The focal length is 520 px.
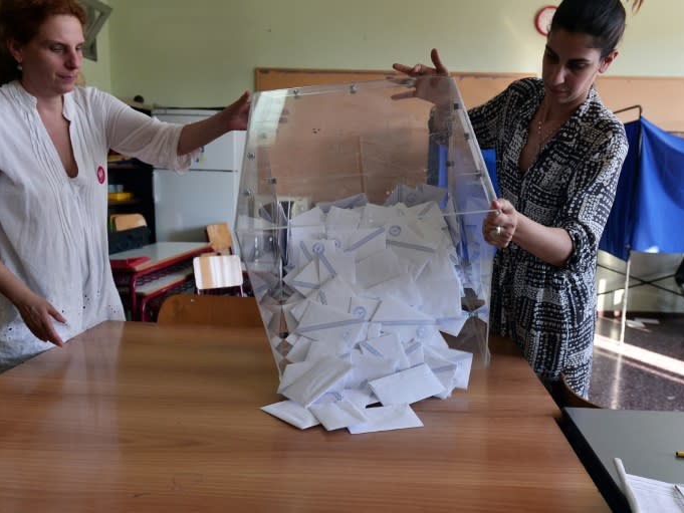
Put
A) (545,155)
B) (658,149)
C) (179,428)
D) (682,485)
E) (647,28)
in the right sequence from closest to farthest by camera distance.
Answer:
(682,485) → (179,428) → (545,155) → (658,149) → (647,28)

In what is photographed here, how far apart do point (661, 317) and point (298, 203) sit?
4145 millimetres

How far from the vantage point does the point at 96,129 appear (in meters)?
1.25

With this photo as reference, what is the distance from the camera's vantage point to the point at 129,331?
1201mm

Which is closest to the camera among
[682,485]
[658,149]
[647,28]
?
[682,485]

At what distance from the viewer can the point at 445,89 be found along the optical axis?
1.05 metres

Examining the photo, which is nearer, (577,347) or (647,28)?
(577,347)

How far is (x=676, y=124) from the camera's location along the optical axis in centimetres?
390

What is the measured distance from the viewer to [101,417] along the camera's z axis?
0.80m

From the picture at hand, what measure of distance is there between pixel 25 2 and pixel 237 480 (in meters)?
1.02

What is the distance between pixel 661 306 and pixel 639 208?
141 cm

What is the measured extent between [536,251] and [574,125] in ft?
0.94

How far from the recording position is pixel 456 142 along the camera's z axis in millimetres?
1003

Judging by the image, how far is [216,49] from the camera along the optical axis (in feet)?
13.6

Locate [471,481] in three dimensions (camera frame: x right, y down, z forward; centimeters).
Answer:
(16, 28, 64)

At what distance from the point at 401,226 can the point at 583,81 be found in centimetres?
44

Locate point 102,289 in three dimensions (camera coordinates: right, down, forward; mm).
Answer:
(-574, 80, 1255)

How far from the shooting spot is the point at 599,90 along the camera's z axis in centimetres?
390

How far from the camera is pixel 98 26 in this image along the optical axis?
158 inches

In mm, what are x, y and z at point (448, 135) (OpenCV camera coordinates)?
(217, -247, 1048)

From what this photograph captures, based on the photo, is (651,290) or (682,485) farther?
(651,290)

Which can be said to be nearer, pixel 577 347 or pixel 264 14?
pixel 577 347

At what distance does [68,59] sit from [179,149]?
301mm
